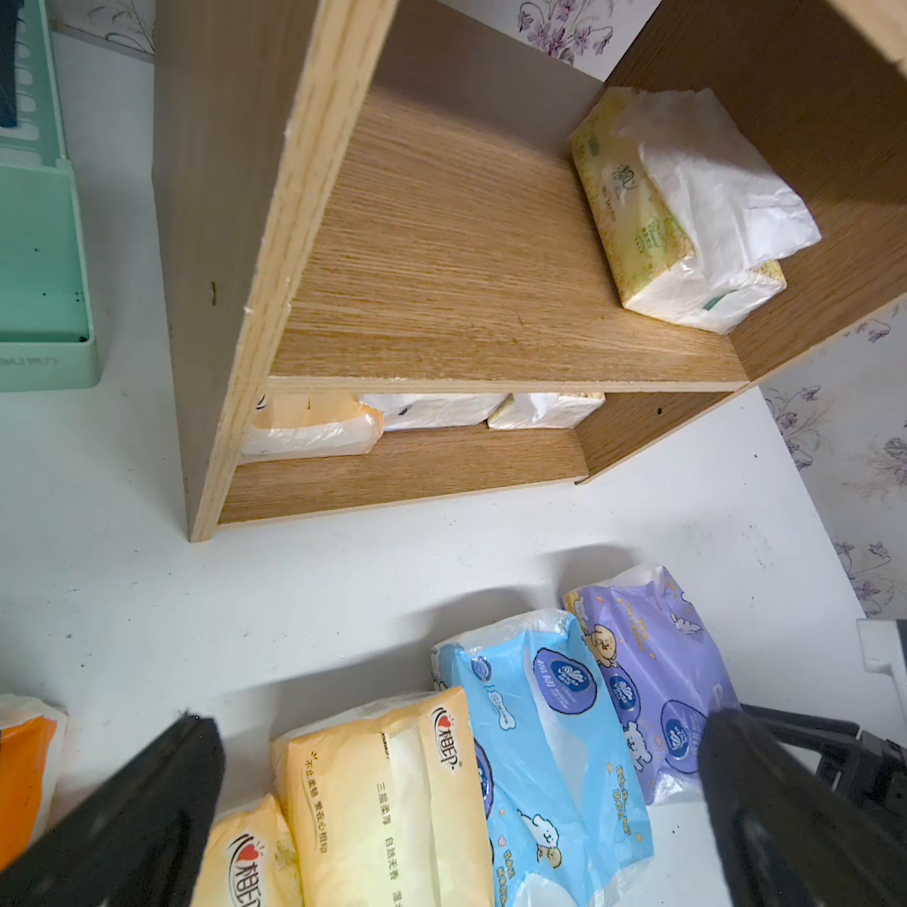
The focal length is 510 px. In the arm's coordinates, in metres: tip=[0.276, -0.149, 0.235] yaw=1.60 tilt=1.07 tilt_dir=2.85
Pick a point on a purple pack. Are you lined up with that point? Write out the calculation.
Purple pack: pixel (647, 637)
Where the gripper would land if it went straight down: (250, 748)
Gap right in the image ~ 0.250 m
Gap up in the image ~ 0.066 m
Image right, in the arm's axes = (cos(yaw), sin(yaw)) = (cos(1.60), sin(1.60)) = (-0.029, 1.000)
Image up, in the arm's axes = (-sin(yaw), cos(yaw)) = (-1.000, -0.029)
Move = gap right * image right + gap up * image up = 0.250 * (-0.029, 1.000) + 0.066 * (-1.000, -0.029) = (-0.073, 0.248) m
Target = tip + move = (0.276, -0.149) + (-0.073, 0.248) = (0.203, 0.099) m
Length of the move = sqrt((-0.073)**2 + 0.248**2) = 0.259 m
Lined up (within 0.02 m)? 0.259 >= 0.02, so no
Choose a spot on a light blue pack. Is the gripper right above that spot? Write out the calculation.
Light blue pack: pixel (566, 814)
Where the gripper would land if it went straight down: (250, 748)
Gap right in the image ~ 0.162 m
Gap up in the image ~ -0.030 m
Image right, in the arm's axes = (cos(yaw), sin(yaw)) = (cos(1.60), sin(1.60)) = (-0.029, 1.000)
Image up, in the arm's axes = (-sin(yaw), cos(yaw)) = (-1.000, -0.029)
Move = gap right * image right + gap up * image up = 0.162 * (-0.029, 1.000) + (-0.030) * (-1.000, -0.029) = (0.025, 0.163) m
Target = tip + move = (0.276, -0.149) + (0.025, 0.163) = (0.301, 0.014) m
Length of the move = sqrt(0.025**2 + 0.163**2) = 0.165 m
Lined up (within 0.02 m)? 0.165 >= 0.02, so no
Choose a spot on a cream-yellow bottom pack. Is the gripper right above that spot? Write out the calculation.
Cream-yellow bottom pack: pixel (379, 791)
Where the gripper would land if it went straight down: (250, 748)
Gap right in the image ~ 0.054 m
Gap up in the image ~ -0.018 m
Image right, in the arm's axes = (cos(yaw), sin(yaw)) = (cos(1.60), sin(1.60)) = (-0.029, 1.000)
Image up, in the arm's axes = (-sin(yaw), cos(yaw)) = (-1.000, -0.029)
Move = gap right * image right + gap up * image up = 0.054 * (-0.029, 1.000) + (-0.018) * (-1.000, -0.029) = (0.016, 0.055) m
Target = tip + move = (0.276, -0.149) + (0.016, 0.055) = (0.292, -0.094) m
Length of the move = sqrt(0.016**2 + 0.055**2) = 0.057 m
Lined up (within 0.02 m)? 0.057 >= 0.02, so no
